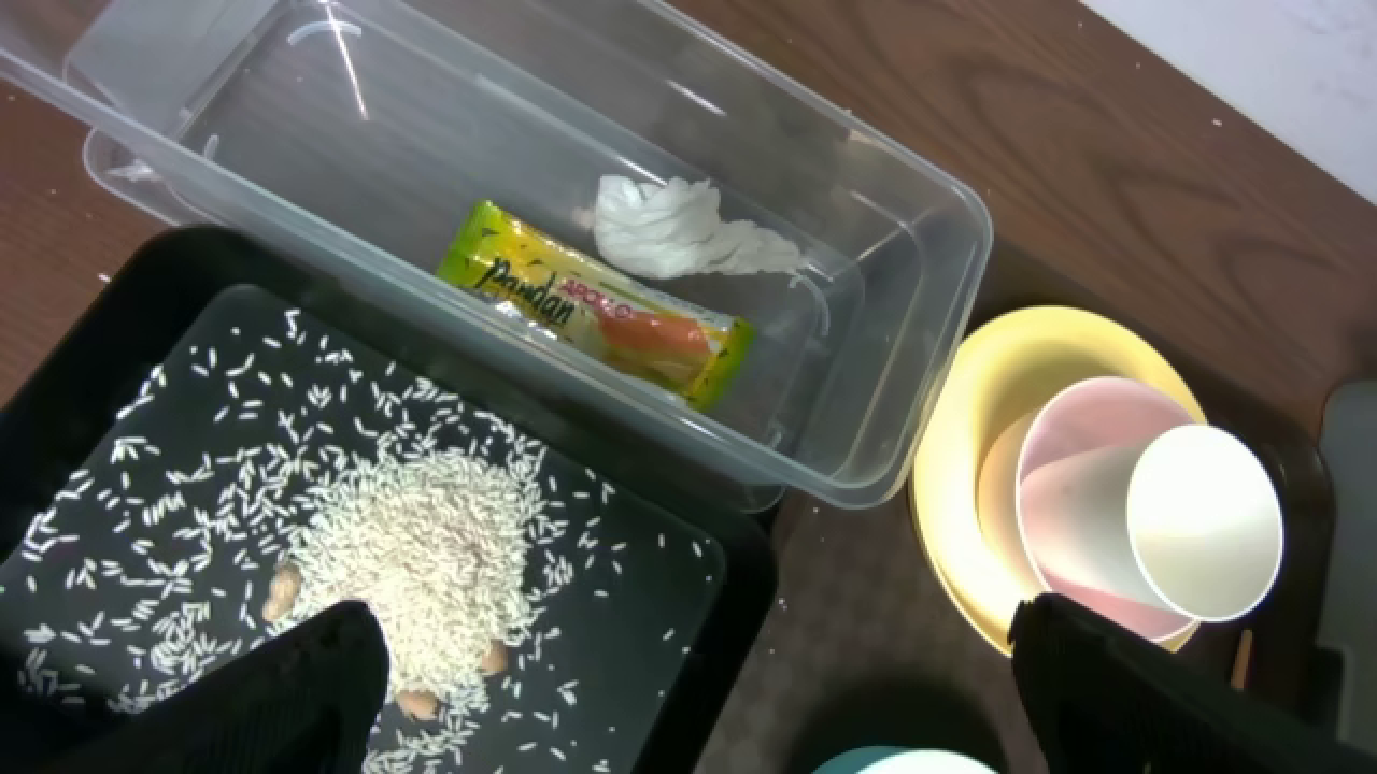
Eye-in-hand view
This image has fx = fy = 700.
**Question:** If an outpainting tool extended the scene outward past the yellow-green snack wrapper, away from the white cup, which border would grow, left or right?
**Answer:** Left.

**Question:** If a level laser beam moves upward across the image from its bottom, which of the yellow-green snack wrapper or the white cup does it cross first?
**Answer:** The white cup.

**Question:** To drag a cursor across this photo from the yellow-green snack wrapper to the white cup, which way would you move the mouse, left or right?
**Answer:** Right.

